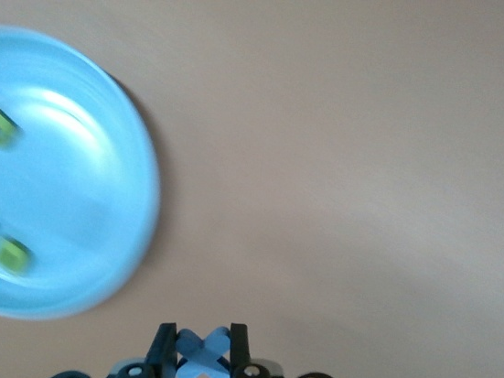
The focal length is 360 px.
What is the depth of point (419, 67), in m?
0.253
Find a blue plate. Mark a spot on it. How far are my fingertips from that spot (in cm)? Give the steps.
Where the fingertips would meet: pixel (202, 357), depth ≈ 16.4 cm
Blue plate: pixel (43, 169), depth ≈ 26.6 cm
Forward = object depth − fingertip depth = 26.6 − 16.4 = 10.2 cm
Right of the fingertips ≈ -12.6 cm
Down from the fingertips ≈ -10.3 cm
Distance = √(forward² + right² + down²) = √(10.2² + (-12.6)² + (-10.3)²) = 19.2 cm
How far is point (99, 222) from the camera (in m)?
0.270
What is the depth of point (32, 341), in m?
0.297
